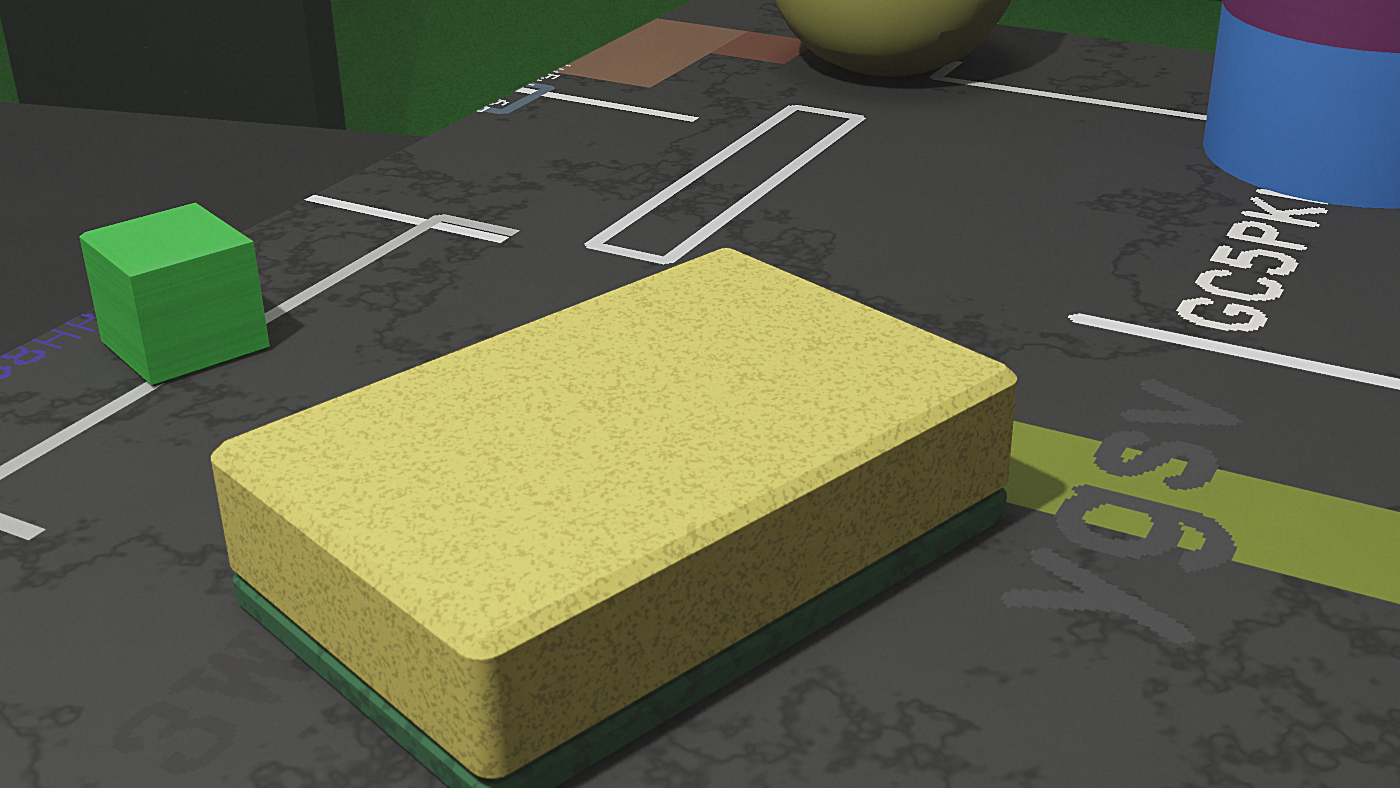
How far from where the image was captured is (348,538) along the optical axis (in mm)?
241

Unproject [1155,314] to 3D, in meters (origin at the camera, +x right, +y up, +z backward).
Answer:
(0.101, 0.018, -0.369)

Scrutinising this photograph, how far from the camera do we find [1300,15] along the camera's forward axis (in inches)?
16.08

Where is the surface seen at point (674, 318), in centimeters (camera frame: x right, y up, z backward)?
(-0.5, 1.4, -30.2)

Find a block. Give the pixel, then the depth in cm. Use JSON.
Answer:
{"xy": [175, 292], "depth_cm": 34.0}

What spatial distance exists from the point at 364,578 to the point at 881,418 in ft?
0.28

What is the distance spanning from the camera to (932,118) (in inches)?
19.02

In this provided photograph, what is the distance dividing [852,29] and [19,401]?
257 mm

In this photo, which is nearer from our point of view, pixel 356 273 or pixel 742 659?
pixel 742 659

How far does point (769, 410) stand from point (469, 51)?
251.0 centimetres

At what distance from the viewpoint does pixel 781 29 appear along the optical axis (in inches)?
22.16

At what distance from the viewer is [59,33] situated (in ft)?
5.42

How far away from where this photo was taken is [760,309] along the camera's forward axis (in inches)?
12.00

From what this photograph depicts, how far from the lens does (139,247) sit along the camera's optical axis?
0.34 metres

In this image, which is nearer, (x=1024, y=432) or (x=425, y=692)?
(x=425, y=692)

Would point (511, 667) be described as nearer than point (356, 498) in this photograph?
Yes

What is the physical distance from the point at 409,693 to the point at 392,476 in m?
0.04

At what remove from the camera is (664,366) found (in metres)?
0.29
